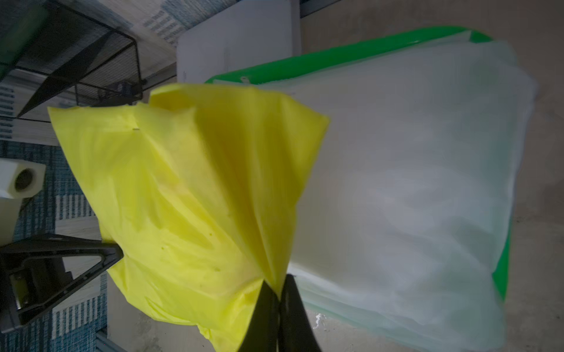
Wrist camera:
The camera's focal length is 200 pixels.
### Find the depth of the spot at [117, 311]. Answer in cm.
61.6 centimetres

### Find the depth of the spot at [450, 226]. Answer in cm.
14.9 centimetres

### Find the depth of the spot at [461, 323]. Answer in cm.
14.7 centimetres

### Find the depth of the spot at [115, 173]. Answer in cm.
14.1 centimetres

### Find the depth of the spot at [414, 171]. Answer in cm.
16.0 centimetres

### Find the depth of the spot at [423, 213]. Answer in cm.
15.7 centimetres

